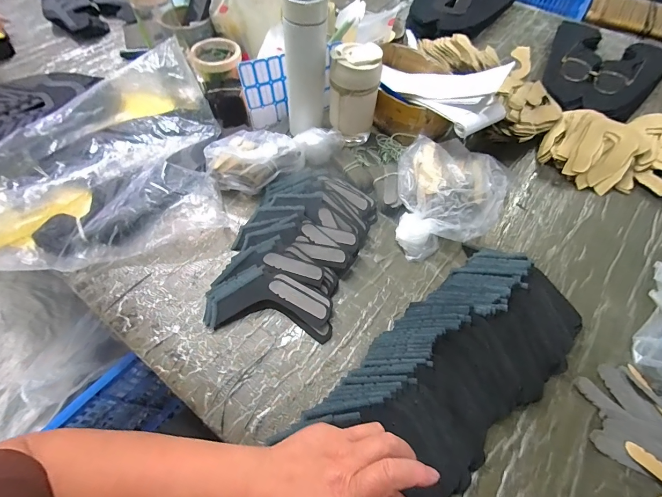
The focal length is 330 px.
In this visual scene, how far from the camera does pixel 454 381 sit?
386 mm

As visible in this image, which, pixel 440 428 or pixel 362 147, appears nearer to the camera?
pixel 440 428

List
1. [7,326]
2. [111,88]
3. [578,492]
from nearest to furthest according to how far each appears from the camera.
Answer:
1. [578,492]
2. [111,88]
3. [7,326]

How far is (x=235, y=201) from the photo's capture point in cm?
54.6

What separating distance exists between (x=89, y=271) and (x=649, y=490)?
72.3cm

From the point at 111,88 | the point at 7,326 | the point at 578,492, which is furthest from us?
the point at 7,326

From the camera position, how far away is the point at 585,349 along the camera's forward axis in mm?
425

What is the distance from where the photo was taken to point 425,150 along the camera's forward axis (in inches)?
20.17

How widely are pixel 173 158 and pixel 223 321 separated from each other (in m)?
0.293

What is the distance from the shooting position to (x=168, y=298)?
44.9 cm

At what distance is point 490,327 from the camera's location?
400 mm

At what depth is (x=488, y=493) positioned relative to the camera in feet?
1.122

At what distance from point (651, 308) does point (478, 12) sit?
734 mm

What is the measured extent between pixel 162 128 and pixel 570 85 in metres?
0.796

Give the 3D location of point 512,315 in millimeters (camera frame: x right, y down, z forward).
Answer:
(227, 84, 409)

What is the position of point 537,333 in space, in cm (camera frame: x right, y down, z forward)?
(25.6, 10.5, 40.7)

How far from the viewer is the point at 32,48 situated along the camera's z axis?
0.752 meters

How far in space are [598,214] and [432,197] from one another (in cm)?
29.1

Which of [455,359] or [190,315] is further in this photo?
[190,315]

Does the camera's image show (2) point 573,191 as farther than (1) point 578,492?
Yes

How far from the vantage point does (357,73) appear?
498mm

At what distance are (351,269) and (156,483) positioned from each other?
1.054 feet

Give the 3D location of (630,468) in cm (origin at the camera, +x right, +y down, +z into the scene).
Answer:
(32.6, 24.0, 35.7)
